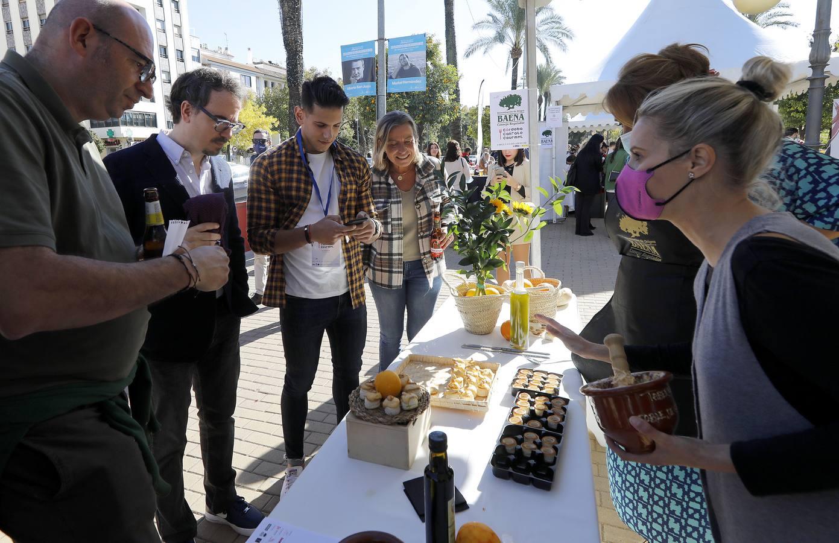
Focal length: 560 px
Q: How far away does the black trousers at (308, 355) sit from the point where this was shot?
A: About 2.51 m
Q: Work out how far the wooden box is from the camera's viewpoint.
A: About 1.57 m
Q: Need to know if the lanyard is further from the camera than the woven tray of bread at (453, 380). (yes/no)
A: Yes
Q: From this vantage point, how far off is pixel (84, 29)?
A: About 1.43 m
